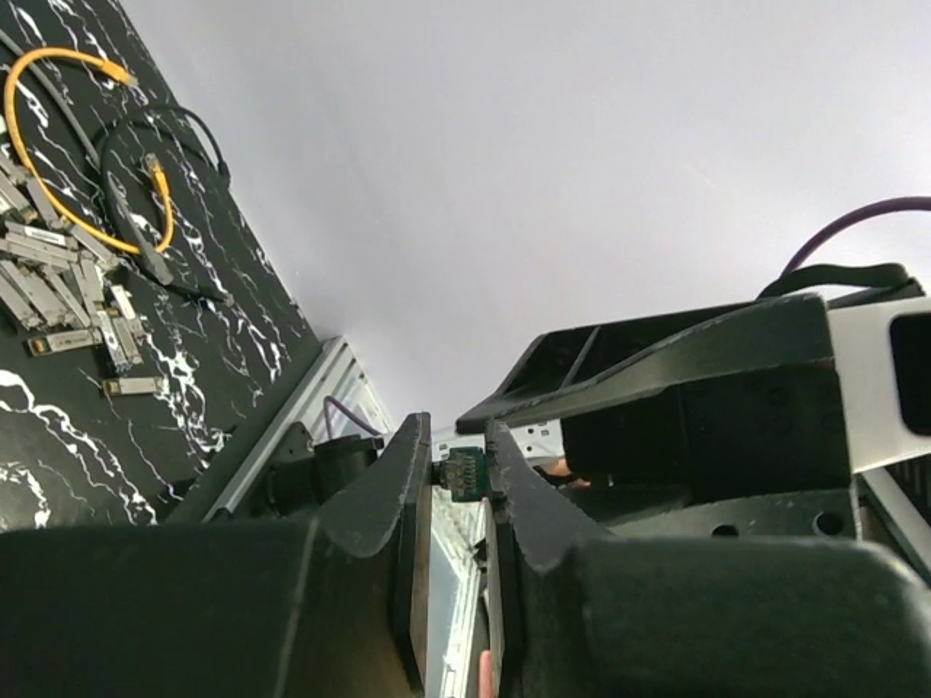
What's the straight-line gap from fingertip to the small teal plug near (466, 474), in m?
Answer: That's about 0.013 m.
